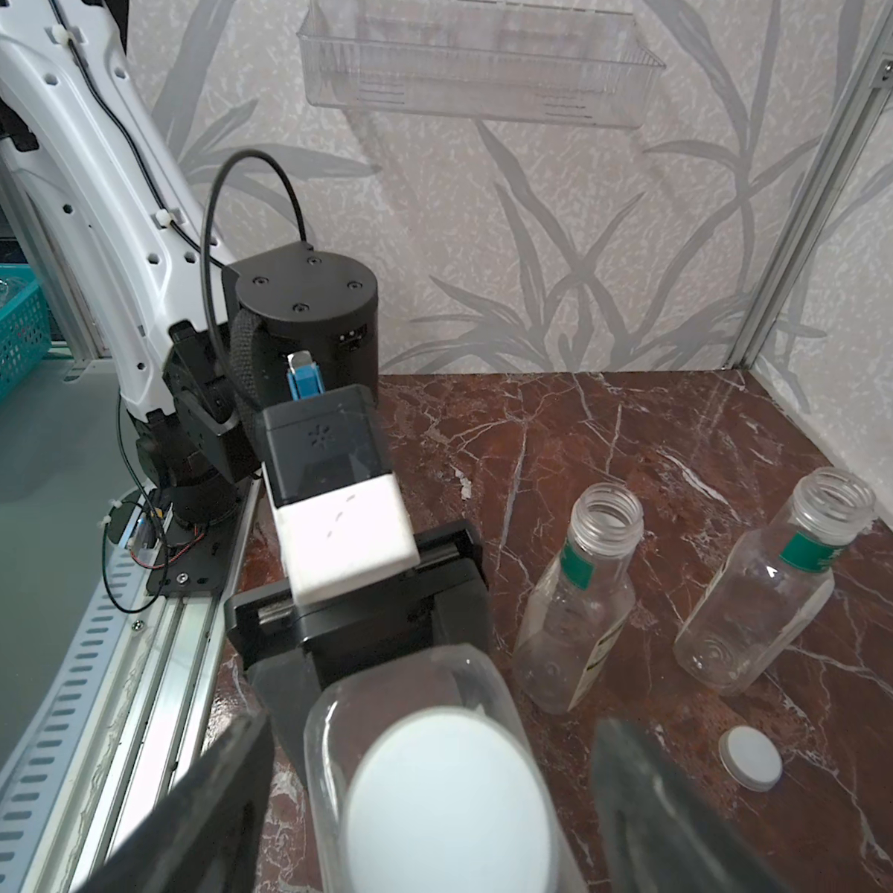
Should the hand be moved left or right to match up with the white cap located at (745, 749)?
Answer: Right
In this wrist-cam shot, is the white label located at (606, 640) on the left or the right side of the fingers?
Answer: Right
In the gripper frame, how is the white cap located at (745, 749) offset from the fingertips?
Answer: 241 millimeters right, then 275 millimeters down, then 189 millimeters forward
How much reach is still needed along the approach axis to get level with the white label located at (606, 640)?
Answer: Approximately 189 millimeters
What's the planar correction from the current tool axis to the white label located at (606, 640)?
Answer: 118 millimeters right, then 171 millimeters down
